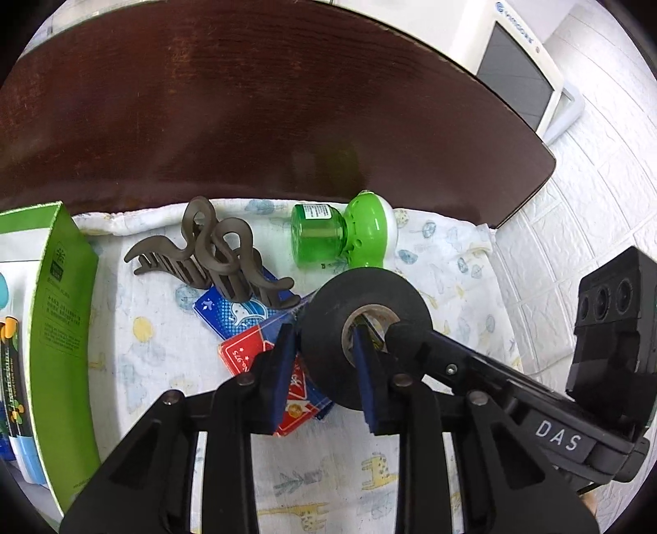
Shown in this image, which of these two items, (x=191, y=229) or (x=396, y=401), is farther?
(x=191, y=229)

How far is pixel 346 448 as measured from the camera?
0.432 feet

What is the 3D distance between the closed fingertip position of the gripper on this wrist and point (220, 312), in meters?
0.062

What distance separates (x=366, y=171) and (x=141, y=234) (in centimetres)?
17.5

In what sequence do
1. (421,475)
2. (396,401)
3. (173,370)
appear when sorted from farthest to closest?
(173,370), (396,401), (421,475)

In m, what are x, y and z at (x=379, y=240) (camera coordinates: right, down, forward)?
(0.033, -0.019, 0.165)

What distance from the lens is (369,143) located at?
158 millimetres

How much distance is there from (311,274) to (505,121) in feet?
0.701

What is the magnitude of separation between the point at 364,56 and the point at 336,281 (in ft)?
0.402

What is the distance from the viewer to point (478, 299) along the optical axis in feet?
0.781

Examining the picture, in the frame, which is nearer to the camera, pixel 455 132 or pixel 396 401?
pixel 396 401

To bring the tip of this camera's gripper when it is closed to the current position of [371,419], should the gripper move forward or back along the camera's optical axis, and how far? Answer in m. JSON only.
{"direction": "back", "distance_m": 0.062}

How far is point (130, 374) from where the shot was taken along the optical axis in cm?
10.6

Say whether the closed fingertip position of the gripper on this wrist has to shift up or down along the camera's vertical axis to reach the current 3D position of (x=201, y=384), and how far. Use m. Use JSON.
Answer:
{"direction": "down", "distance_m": 0.032}

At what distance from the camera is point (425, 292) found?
21.4 centimetres

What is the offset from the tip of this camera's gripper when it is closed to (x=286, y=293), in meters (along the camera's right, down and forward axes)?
(-0.024, -0.021, 0.008)

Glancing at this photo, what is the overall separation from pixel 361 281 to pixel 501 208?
0.283 metres

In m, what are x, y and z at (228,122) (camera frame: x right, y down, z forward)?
(-0.057, -0.083, 0.117)

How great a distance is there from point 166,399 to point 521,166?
350mm

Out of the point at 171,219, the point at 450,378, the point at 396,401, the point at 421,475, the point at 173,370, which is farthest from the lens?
the point at 171,219

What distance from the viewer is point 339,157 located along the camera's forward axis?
164 millimetres

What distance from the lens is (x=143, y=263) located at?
0.430ft

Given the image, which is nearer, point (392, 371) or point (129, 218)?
point (392, 371)

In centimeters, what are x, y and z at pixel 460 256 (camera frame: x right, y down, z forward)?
(14.9, -1.5, 25.9)

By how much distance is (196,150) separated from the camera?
0.126 metres

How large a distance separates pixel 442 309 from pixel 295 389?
158 millimetres

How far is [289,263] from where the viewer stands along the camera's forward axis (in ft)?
0.597
